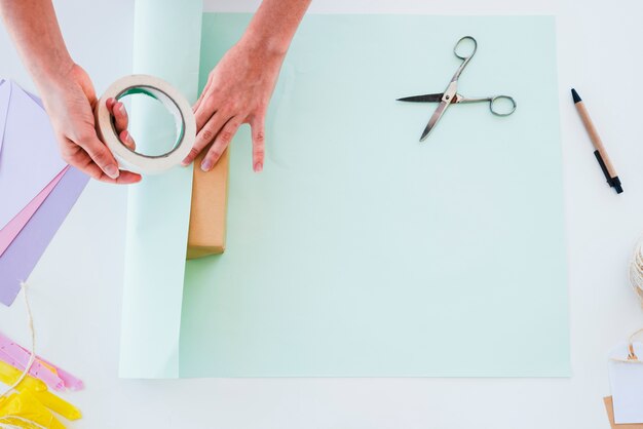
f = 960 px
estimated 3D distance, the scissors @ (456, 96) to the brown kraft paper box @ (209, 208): 0.4 metres
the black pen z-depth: 1.3 metres
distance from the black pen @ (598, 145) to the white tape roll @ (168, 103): 0.6 metres
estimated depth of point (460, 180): 1.3 metres
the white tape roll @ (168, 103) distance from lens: 1.1 metres
